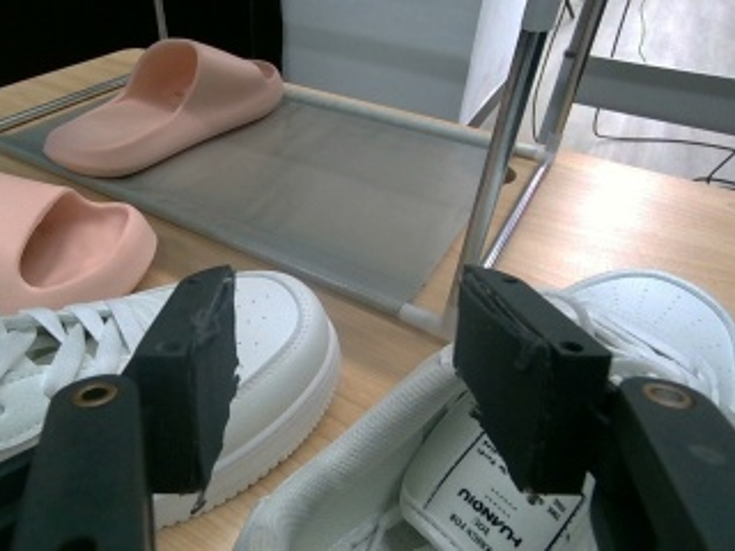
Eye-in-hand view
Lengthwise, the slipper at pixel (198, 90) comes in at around 219 mm.
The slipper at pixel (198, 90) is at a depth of 440 mm.
